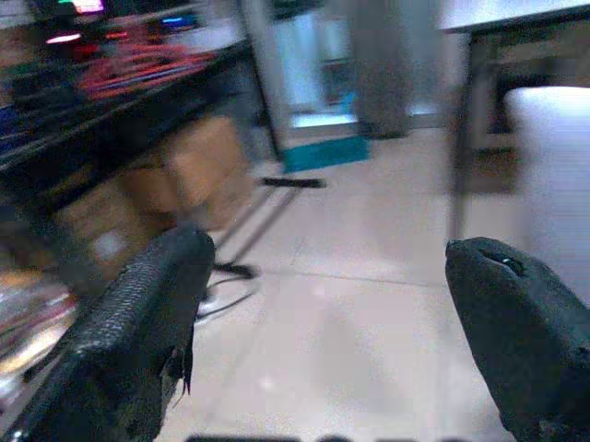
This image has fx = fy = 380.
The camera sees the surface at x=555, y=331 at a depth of 63 millimetres.
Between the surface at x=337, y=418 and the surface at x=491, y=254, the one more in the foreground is the surface at x=491, y=254.
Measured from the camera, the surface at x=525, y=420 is 71 millimetres away.
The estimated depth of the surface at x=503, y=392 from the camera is 77 millimetres.
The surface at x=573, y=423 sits 62 millimetres from the camera.
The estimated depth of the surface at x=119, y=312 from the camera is 62 millimetres.
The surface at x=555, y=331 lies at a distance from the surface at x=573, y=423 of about 15 millimetres.
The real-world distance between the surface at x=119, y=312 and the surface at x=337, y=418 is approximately 940 millimetres.
